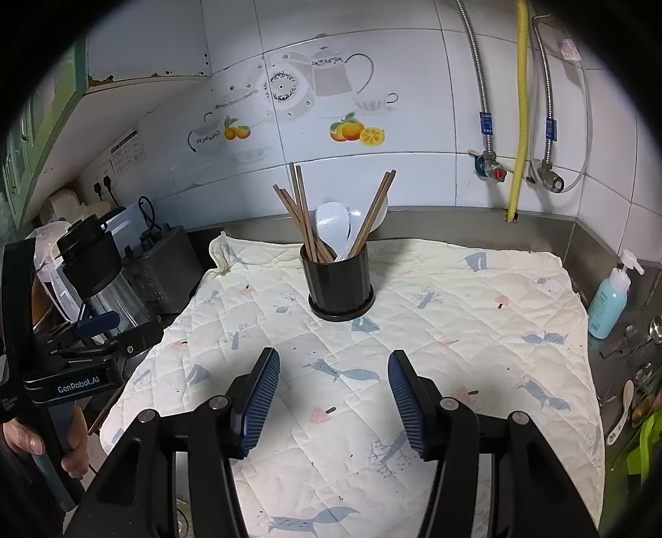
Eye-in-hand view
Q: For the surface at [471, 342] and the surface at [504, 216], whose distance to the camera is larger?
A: surface at [504, 216]
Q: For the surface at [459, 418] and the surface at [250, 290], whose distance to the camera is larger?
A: surface at [250, 290]
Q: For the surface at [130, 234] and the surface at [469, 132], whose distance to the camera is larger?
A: surface at [130, 234]
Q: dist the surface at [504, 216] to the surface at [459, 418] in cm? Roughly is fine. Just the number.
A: 49
